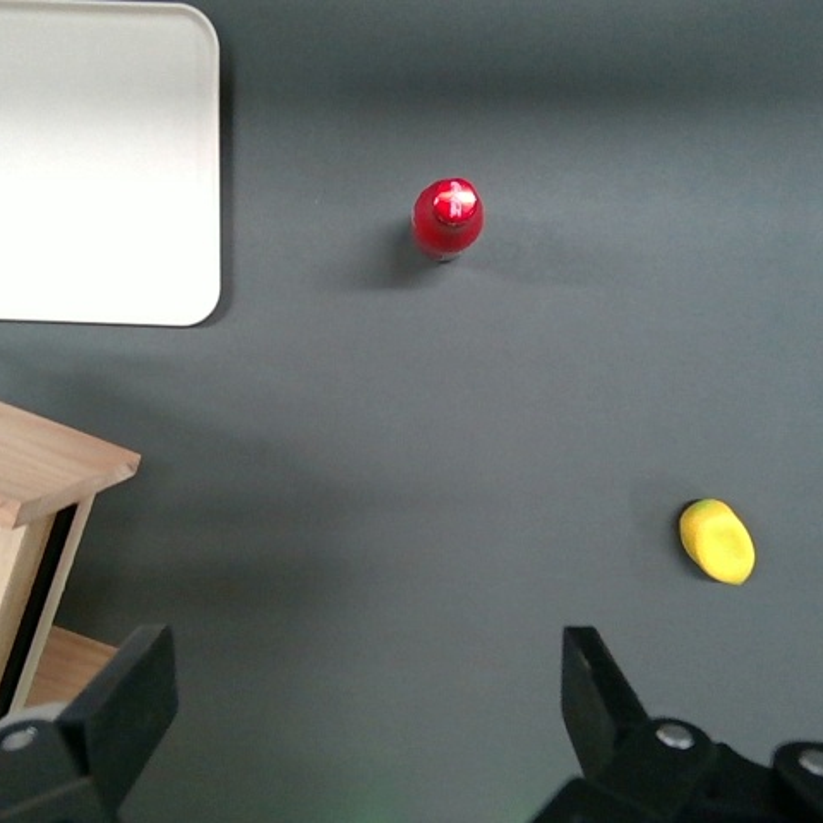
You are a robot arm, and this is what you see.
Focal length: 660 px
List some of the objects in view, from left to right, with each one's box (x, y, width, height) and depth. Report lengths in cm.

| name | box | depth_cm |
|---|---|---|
| red bottle | [412, 178, 72, 84] | 41.5 |
| yellow lemon | [679, 499, 75, 86] | 59.7 |

